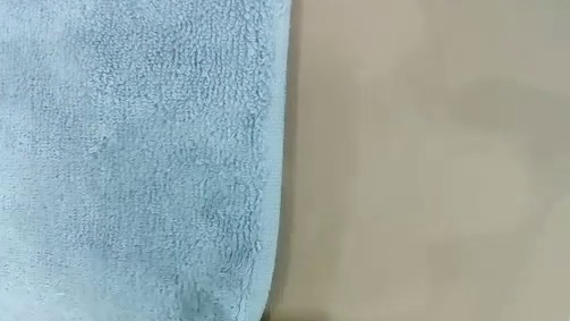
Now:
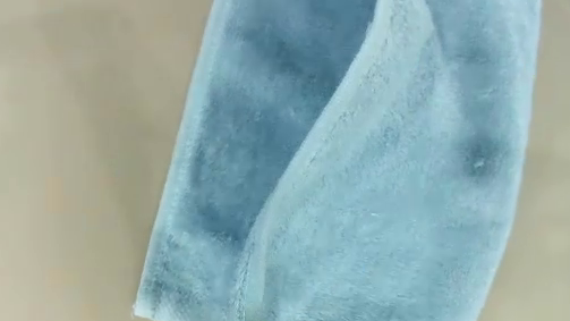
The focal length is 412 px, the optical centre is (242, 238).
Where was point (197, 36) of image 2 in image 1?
out of view
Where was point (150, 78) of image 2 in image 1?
out of view
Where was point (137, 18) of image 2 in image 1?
out of view
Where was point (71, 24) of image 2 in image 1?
out of view
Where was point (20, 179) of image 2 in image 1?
out of view
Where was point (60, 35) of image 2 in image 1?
out of view
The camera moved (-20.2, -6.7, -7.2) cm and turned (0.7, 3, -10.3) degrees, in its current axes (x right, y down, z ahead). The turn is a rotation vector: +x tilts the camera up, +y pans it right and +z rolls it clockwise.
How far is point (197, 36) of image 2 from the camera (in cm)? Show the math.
Same point in image 1: out of view, so can't triangulate
Estimated depth ≈ 17.0 cm
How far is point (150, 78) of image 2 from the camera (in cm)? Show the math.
Same point in image 1: out of view, so can't triangulate
Estimated depth ≈ 17.5 cm
